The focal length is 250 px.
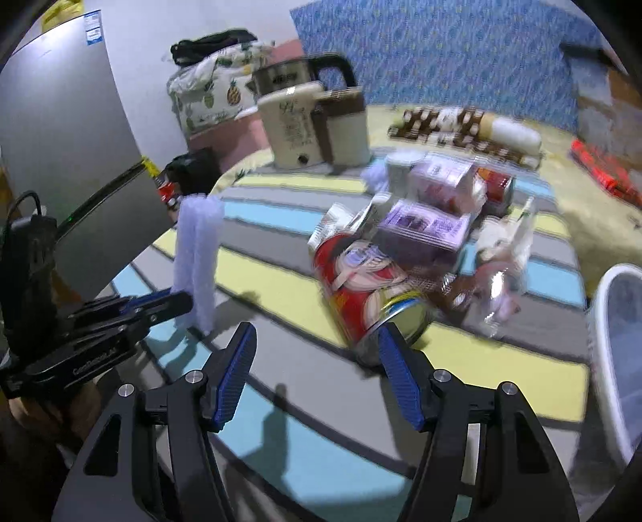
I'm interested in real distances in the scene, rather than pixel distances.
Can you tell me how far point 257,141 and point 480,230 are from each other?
1098 mm

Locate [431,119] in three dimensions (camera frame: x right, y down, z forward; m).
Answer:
(0.362, -0.455, 0.599)

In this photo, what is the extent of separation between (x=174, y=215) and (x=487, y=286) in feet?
4.048

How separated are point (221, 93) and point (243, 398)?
1211mm

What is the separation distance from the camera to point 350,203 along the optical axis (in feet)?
1.015

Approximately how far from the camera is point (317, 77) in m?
0.366

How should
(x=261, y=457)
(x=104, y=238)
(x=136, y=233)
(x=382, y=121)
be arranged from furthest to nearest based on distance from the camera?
1. (x=382, y=121)
2. (x=136, y=233)
3. (x=104, y=238)
4. (x=261, y=457)

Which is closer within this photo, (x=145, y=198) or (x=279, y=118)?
(x=279, y=118)

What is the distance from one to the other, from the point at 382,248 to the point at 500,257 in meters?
0.103

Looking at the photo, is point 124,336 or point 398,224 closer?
point 124,336

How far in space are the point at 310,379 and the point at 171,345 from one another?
0.139 metres

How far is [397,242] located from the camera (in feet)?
0.643

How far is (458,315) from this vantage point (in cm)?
15.7

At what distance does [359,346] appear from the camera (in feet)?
0.426

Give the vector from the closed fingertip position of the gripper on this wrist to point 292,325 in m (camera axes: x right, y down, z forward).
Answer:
(-0.018, 0.009, 0.060)

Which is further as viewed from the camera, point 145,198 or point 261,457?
point 145,198

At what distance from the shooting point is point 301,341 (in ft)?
0.579

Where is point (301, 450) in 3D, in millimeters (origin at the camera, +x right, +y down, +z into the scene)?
(-7, 108, 116)

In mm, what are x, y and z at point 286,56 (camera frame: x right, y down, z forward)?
(-176, -1349, 1145)

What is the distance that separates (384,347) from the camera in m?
0.106

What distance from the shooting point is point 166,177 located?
42.26 inches

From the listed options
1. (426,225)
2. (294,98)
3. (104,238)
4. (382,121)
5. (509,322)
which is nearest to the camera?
(509,322)

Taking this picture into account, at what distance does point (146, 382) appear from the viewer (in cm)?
16.8

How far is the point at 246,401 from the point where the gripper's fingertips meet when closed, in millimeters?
75

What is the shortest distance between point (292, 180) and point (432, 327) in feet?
1.125

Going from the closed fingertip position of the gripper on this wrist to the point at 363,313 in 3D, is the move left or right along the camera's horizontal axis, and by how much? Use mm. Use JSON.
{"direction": "right", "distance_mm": 25}

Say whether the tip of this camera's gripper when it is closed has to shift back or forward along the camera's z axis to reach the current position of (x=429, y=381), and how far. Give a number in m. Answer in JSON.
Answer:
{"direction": "back", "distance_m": 0.057}
